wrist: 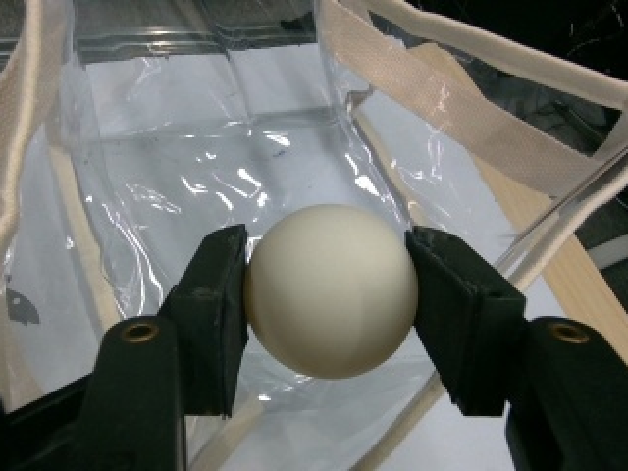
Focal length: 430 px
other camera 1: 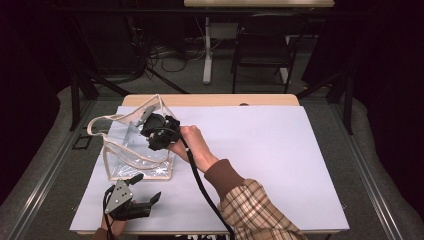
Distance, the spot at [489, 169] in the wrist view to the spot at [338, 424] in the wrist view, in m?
0.283 metres
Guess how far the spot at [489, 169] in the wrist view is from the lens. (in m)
0.419 metres
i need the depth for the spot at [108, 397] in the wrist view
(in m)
0.053 metres
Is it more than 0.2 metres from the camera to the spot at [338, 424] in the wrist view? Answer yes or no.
Yes
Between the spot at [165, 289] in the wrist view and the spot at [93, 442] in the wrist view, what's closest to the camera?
The spot at [93, 442] in the wrist view
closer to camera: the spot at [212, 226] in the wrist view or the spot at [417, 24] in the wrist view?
The spot at [417, 24] in the wrist view
